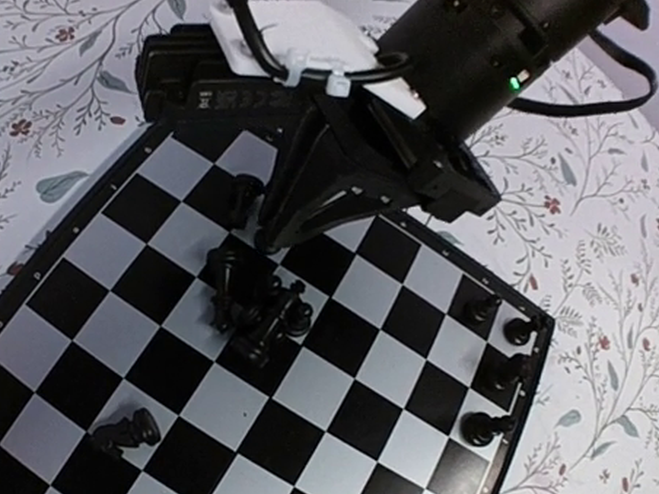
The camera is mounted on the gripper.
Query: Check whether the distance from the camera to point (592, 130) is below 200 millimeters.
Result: nope
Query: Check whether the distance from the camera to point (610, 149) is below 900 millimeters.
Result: yep
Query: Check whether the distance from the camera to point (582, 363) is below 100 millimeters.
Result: nope
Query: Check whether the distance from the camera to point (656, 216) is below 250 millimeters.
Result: nope
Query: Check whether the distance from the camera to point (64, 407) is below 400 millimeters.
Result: yep
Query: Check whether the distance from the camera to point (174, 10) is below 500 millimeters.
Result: yep
